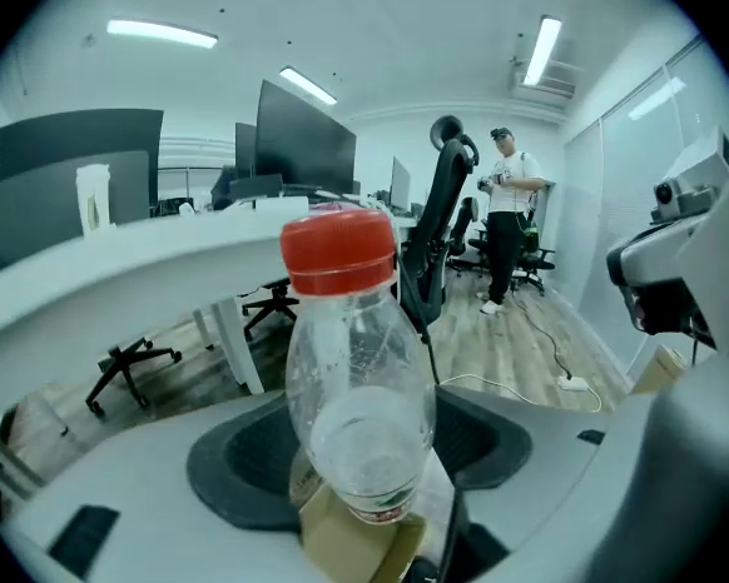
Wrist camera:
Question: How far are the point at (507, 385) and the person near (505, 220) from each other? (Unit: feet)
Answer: 4.4

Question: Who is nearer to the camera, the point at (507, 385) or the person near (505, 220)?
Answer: point at (507, 385)

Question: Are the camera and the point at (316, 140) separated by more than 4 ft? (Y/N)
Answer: N

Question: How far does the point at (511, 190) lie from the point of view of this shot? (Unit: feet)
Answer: 4.3

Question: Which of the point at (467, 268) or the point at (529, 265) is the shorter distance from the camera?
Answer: point at (529, 265)

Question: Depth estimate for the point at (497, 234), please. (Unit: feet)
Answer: 4.9

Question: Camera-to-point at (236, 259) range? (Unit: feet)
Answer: 0.5

